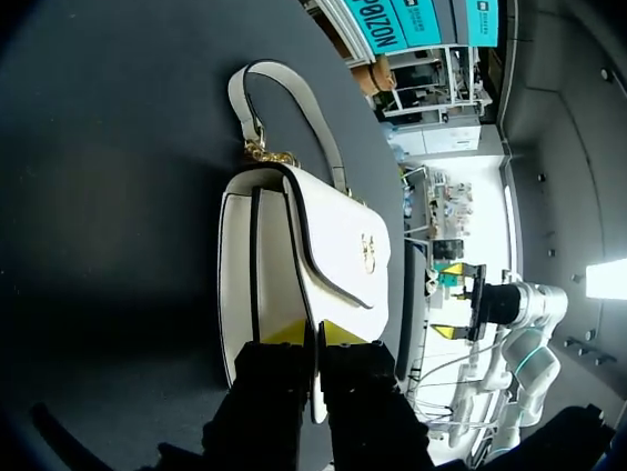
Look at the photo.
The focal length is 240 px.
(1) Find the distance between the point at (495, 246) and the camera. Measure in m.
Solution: Somewhere near 4.144 m.
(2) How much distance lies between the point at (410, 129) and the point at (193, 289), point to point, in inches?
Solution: 172.5 in or so.
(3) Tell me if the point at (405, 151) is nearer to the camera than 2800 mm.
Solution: nope
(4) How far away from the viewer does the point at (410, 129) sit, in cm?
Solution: The camera is 362.7 cm from the point at (410, 129).
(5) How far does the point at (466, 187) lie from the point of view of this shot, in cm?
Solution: Its depth is about 464.4 cm.
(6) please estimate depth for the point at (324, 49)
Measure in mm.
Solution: The point at (324, 49) sits about 275 mm away.
